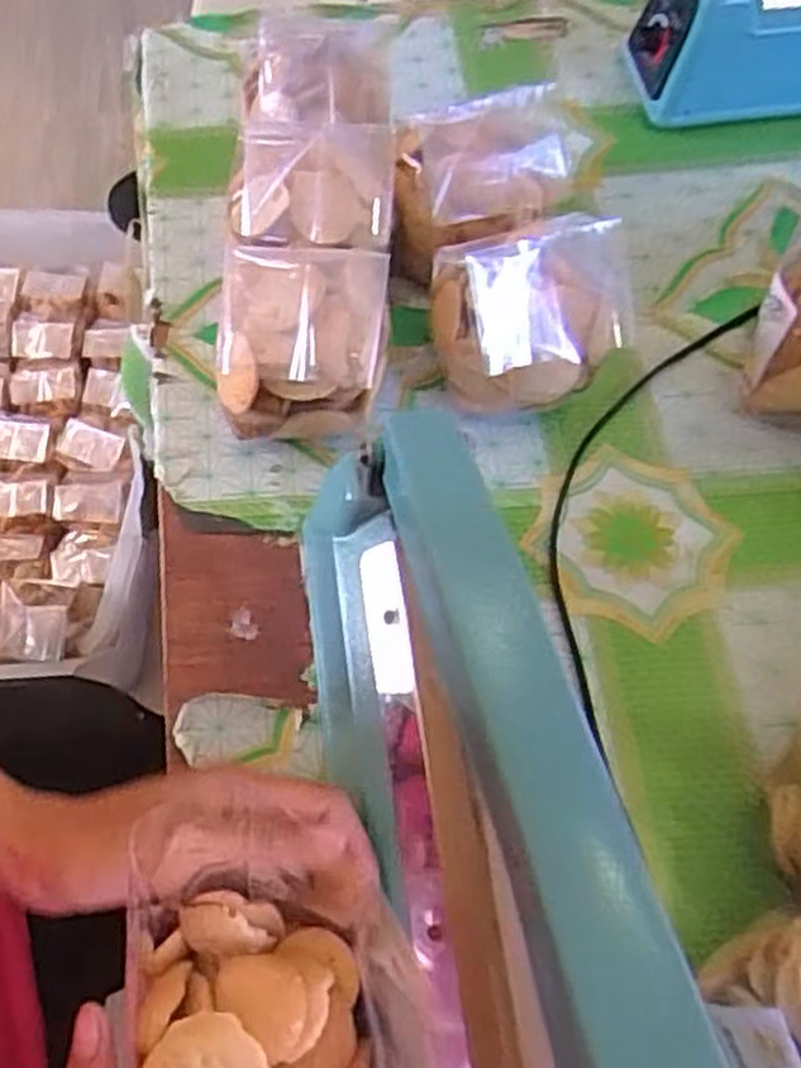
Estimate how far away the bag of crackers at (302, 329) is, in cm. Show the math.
Edges: (304, 247), (304, 437)
Real size ~ 9.8 cm
Apparent size = 437 - 247 = 190 px
Focal length ~ 920 px
Depth = focal length * real size / apparent size = 920 * 9.8 / 190 = 47.5 cm
